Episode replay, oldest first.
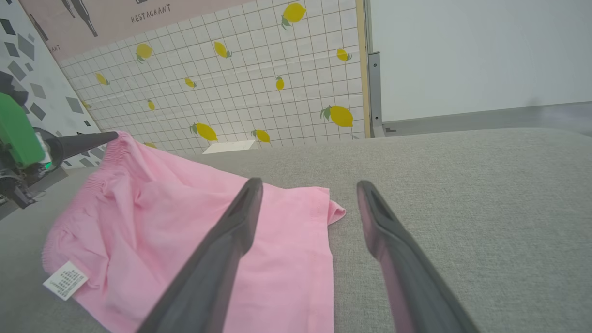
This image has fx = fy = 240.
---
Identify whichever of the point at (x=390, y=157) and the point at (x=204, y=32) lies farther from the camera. The point at (x=204, y=32).
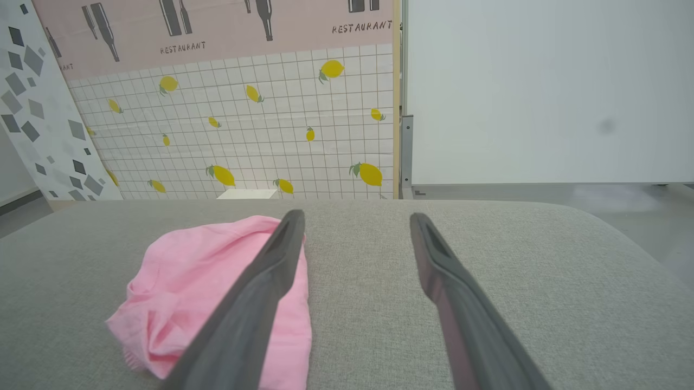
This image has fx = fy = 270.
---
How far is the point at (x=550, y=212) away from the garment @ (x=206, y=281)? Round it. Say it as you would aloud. Forty-seven centimetres.
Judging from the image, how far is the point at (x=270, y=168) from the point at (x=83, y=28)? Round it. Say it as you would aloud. Eighty-three centimetres.
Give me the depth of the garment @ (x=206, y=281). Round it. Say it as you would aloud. Twenty-five centimetres.
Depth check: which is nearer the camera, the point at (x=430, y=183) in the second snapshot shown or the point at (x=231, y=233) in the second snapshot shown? The point at (x=231, y=233) in the second snapshot shown.
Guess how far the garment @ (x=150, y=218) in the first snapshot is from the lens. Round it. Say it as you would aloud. Twenty-six centimetres.
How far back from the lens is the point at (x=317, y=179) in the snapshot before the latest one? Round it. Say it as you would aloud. Thirty-three centimetres.
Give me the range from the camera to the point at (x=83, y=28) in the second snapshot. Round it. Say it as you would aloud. Ninety-one centimetres.
